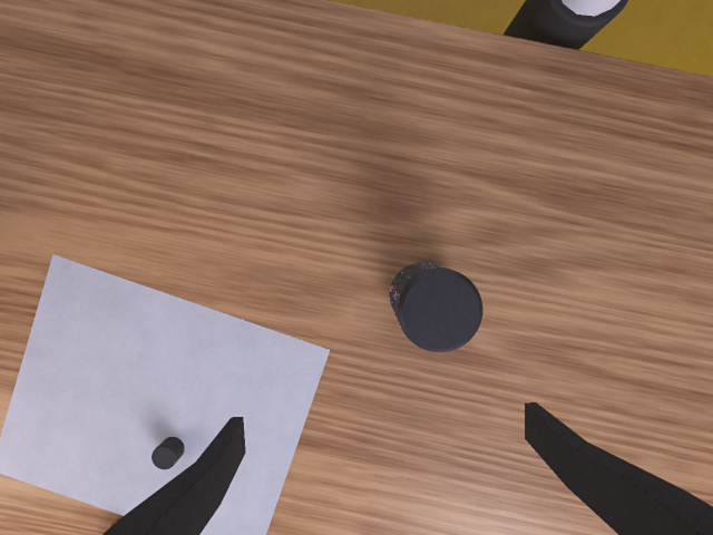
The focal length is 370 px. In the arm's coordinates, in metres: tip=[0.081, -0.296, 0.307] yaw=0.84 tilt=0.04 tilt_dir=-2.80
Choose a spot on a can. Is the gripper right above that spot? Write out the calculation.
Can: pixel (436, 307)
Where the gripper would land: (370, 301)
Offset right in the image ≈ 0.055 m
Offset up in the image ≈ 0.010 m
Image right, in the arm's axes = (cos(yaw), sin(yaw)) = (cos(0.84), sin(0.84)) = (0.667, 0.745)
Image up, in the arm's axes = (-sin(yaw), cos(yaw)) = (-0.745, 0.667)
Move = offset right × image right + offset up × image up = 0.055 × (0.667, 0.745) + 0.010 × (-0.745, 0.667) = (0.029, 0.048) m
Goal = tip + move = (0.081, -0.296) + (0.029, 0.048) = (0.110, -0.248) m
Distance to move = √(0.029² + 0.048²) = 0.056 m
Lined up (within 0.02 m)? 0.056 ≥ 0.02, so no
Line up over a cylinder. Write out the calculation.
Cylinder: pixel (167, 453)
Where the gripper would land: (370, 301)
Offset right in the image ≈ -0.237 m
Offset up in the image ≈ -0.163 m
Image right, in the arm's axes = (cos(yaw), sin(yaw)) = (cos(0.84), sin(0.84)) = (0.667, 0.745)
Image up, in the arm's axes = (-sin(yaw), cos(yaw)) = (-0.745, 0.667)
Move = offset right × image right + offset up × image up = -0.237 × (0.667, 0.745) + (-0.163) × (-0.745, 0.667) = (-0.037, -0.285) m
Goal = tip + move = (0.081, -0.296) + (-0.037, -0.285) = (0.044, -0.581) m
Distance to move = √((-0.037)² + (-0.285)²) = 0.287 m
Lined up before moving (within 0.02 m)? 0.287 ≥ 0.02, so no
